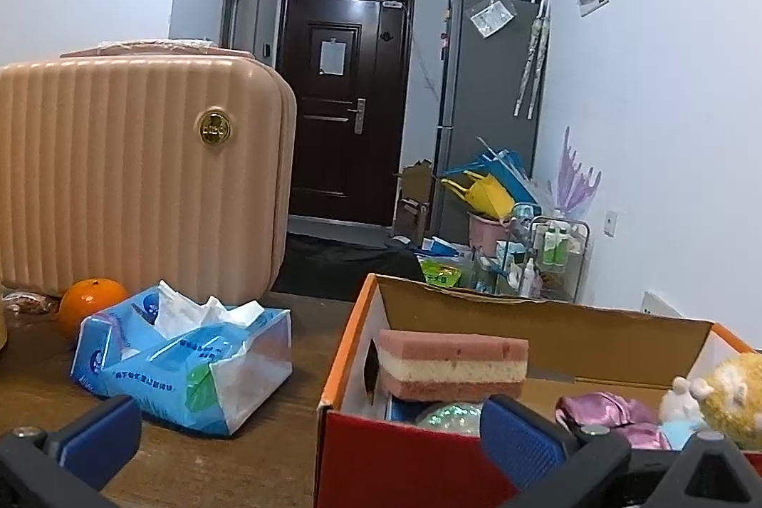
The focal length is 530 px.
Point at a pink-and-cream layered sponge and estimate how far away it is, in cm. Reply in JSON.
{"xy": [451, 363], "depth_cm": 26.3}
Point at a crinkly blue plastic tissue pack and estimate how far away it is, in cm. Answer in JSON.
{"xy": [180, 363], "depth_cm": 31.6}
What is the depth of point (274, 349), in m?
0.364
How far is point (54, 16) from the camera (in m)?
2.478
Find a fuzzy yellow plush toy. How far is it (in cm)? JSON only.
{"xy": [749, 399], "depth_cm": 21.7}
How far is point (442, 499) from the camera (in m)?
0.220
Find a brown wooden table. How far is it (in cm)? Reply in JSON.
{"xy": [200, 476], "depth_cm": 27.3}
